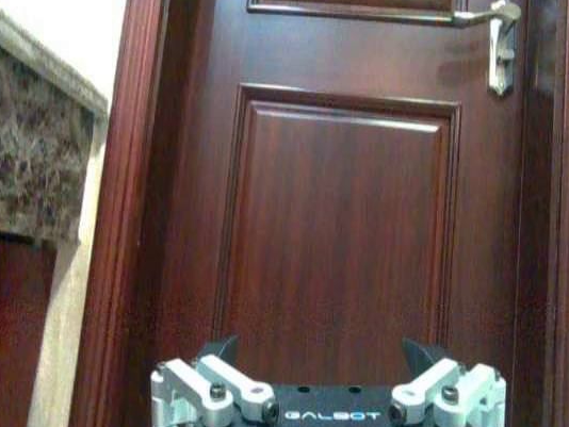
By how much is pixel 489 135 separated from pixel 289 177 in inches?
15.23

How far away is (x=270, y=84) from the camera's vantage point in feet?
2.352

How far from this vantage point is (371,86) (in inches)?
26.86

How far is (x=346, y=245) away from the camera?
65.4cm

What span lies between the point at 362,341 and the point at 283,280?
172 mm

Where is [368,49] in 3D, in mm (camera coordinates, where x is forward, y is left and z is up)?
(693, -171, 247)

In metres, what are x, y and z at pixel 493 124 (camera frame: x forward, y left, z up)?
(0.634, -0.400, 0.128)

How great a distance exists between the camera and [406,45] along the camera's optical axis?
681mm

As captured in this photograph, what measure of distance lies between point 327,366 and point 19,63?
591mm

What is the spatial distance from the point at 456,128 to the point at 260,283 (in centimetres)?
43.9

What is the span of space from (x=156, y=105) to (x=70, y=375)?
1.268 ft

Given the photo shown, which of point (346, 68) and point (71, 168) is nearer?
point (71, 168)

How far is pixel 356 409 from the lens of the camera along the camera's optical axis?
127mm

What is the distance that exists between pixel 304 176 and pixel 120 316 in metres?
0.380

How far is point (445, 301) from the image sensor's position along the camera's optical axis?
2.004 ft

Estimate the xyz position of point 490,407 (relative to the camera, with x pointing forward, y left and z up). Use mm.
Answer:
(140, -89, -63)

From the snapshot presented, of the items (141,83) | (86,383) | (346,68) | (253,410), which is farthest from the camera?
(346,68)

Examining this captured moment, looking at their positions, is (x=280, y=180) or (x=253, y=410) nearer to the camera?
(x=253, y=410)

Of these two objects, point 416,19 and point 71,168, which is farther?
point 416,19

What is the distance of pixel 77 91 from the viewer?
0.559 metres

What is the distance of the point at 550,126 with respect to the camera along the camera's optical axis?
54.0 cm

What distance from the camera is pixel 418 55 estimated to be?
675mm

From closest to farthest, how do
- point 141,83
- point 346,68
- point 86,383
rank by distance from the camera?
point 86,383, point 141,83, point 346,68
